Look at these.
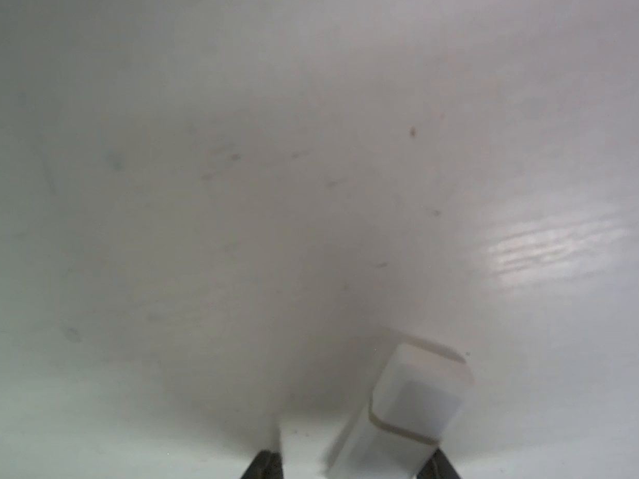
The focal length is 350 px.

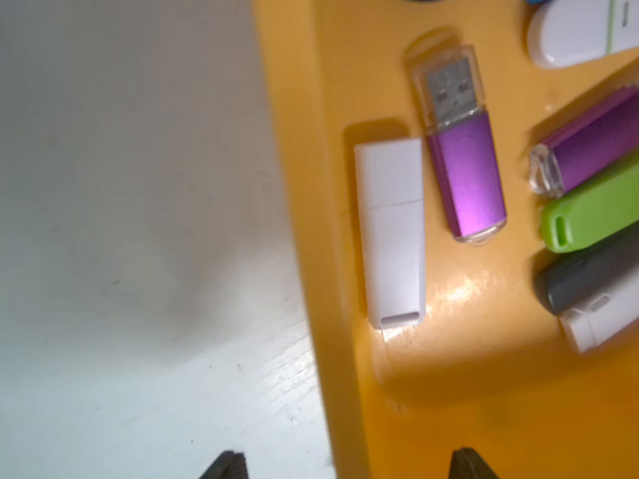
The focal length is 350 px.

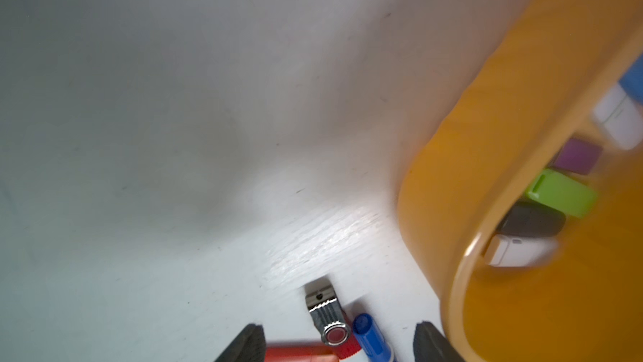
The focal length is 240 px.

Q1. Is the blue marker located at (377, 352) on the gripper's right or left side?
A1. right

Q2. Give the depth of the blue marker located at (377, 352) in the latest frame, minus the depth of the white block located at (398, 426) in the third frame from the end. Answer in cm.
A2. 6.8

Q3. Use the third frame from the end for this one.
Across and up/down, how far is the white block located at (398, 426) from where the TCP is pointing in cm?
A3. right 1.0, then up 1.9

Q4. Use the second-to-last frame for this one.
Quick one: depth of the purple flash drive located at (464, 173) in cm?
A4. 10.1

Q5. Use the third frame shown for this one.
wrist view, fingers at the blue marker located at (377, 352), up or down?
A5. down

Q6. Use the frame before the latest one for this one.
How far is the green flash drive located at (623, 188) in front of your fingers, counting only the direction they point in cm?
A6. 4.7

